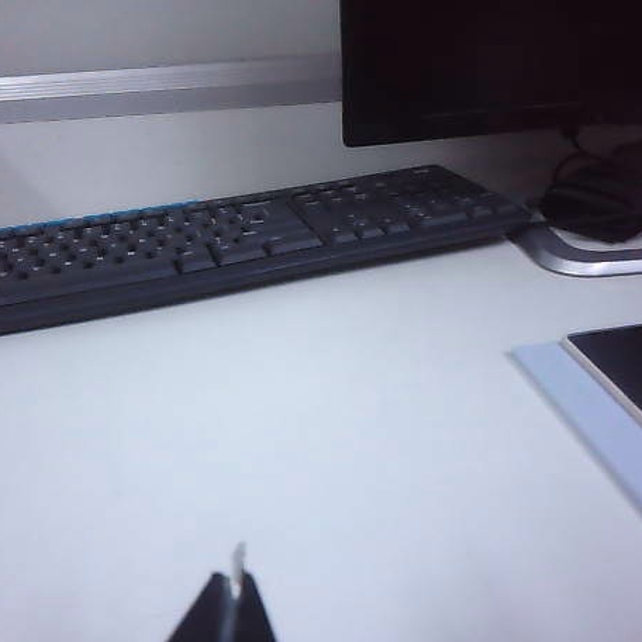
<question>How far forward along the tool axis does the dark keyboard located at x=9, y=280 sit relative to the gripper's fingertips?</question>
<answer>263 mm</answer>
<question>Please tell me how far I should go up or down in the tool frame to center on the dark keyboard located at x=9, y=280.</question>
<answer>down: 65 mm</answer>
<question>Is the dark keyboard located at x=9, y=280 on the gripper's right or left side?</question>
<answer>left</answer>
